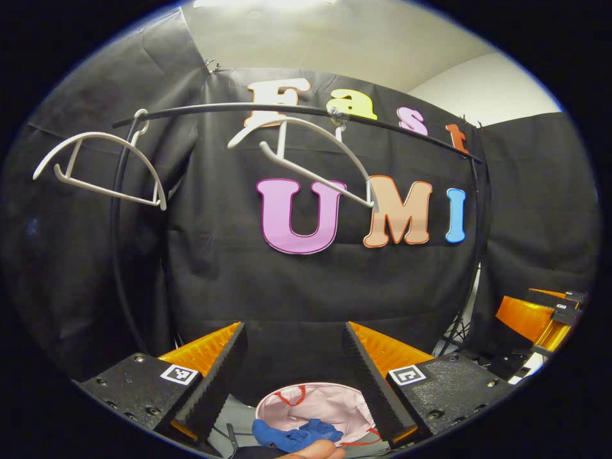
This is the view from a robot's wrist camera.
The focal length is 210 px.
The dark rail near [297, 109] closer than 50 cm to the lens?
yes
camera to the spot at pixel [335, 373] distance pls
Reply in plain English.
Maybe 65.1 cm.
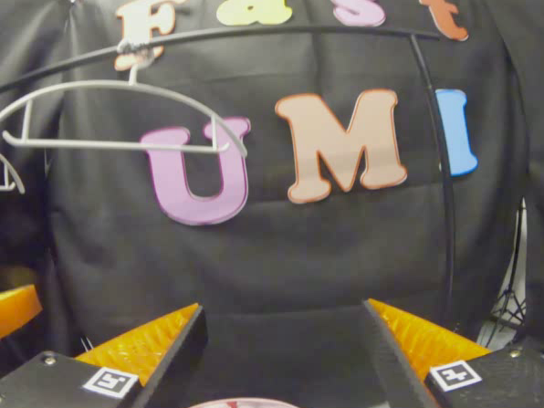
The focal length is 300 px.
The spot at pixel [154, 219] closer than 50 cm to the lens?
no
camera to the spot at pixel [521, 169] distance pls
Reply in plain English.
Maybe 79.4 cm.
